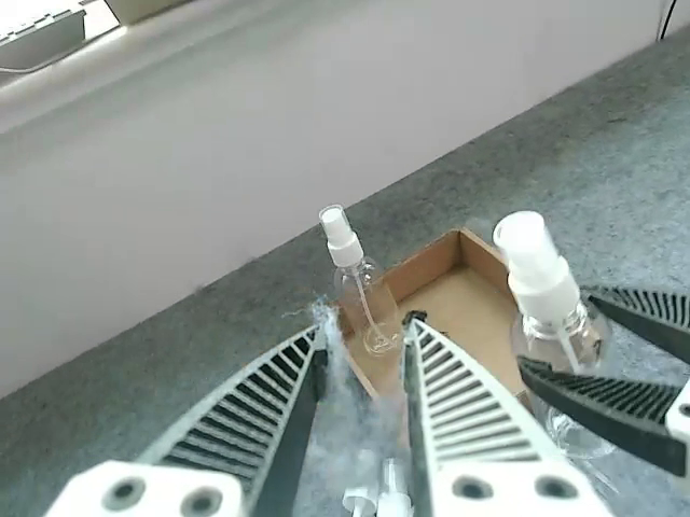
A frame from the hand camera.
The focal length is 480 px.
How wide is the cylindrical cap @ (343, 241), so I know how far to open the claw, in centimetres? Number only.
1.9
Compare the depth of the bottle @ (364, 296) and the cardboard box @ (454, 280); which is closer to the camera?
bottle
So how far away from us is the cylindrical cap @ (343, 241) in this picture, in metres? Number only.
0.338
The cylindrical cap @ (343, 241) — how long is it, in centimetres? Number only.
4.5
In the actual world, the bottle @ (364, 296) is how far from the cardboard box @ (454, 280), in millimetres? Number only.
115
